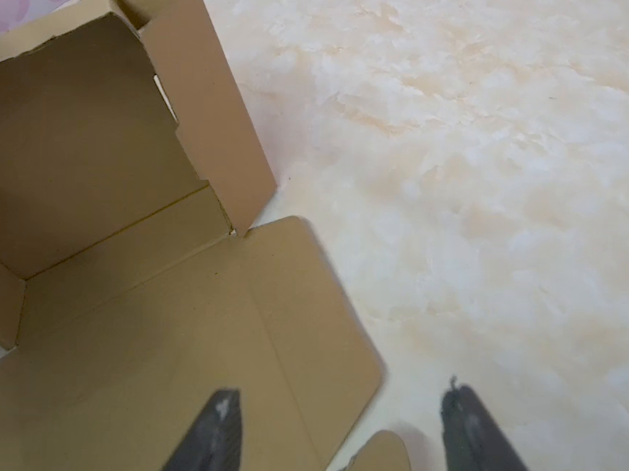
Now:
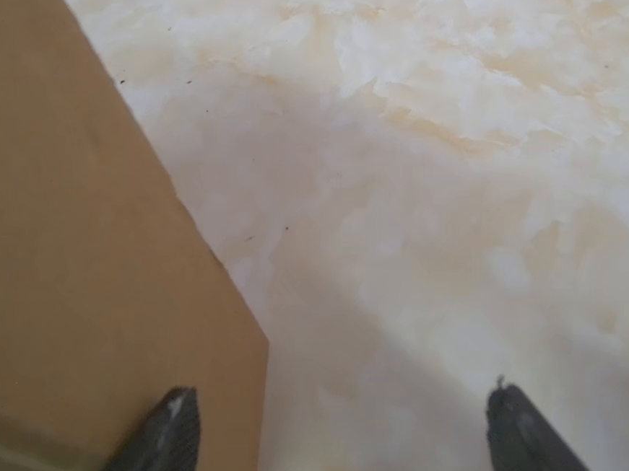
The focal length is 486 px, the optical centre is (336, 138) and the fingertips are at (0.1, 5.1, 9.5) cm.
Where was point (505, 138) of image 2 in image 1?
[412, 124]
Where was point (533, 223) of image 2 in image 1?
[424, 167]
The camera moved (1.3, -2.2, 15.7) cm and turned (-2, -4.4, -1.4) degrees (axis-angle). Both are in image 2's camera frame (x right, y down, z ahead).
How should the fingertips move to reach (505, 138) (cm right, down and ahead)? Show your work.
In image 1: (412, 124)
Lens distortion: small
Without the rotation = (412, 124) rotated by (2, 4.4, 1.4) degrees = (451, 109)
Shift in x = 451 - 505 = -54 px
Pixels from centre = 451 - 336 = 115 px
Depth = (focal length × move right - pixels from centre × move ahead) / shift = (486 × 1.3 - 115 × 15.7) / (-54) = (631.8 - 1805.5) / (-54) = -1173.7 / (-54) = 21.7 cm
Right of the camera = (x - centre x) × depth / focal length = (505 - 336) × 21.7 / 486 = 7.5 cm
Down from the camera = (y - centre y) × depth / focal length = (138 - 138) × 21.7 / 486 = 0.0 cm
From the fingertips = (right, down, depth) - fingertips = (7.5, 0.0, 21.7) - (0.1, 5.1, 9.5) = (7.4, -5.1, 12.2) cm
Between the fingers? no
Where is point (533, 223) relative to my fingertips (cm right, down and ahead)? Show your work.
In image 1: (424, 167)
Lens distortion: small
Without the rotation = (424, 167) rotated by (2, 4.4, 1.4) degrees = (462, 153)
Shift in x = 462 - 533 = -71 px
Pixels from centre = 462 - 336 = 126 px
Depth = (focal length × move right - pixels from centre × move ahead) / shift = (486 × 1.3 - 126 × 15.7) / (-71) = (631.8 - 1978.2) / (-71) = -1346.4 / (-71) = 19.0 cm
Right of the camera ≈ 7.7 cm
Down from the camera ≈ 3.1 cm
From the fingertips = (right, down, depth) - fingertips = (7.7, 3.1, 19.0) - (0.1, 5.1, 9.5) = (7.6, -2.0, 9.5) cm
Between the fingers? no
